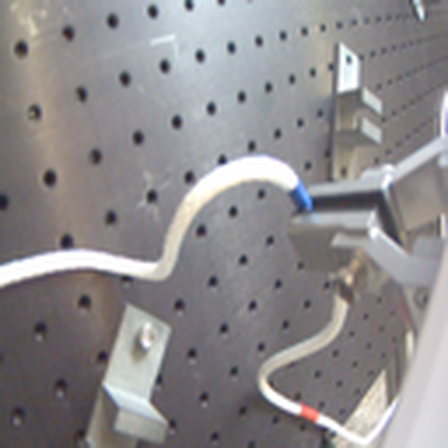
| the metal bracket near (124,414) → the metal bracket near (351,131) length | 221 millimetres |
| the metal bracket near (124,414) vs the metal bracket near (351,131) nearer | the metal bracket near (124,414) |
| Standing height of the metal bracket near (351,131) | 29 millimetres |
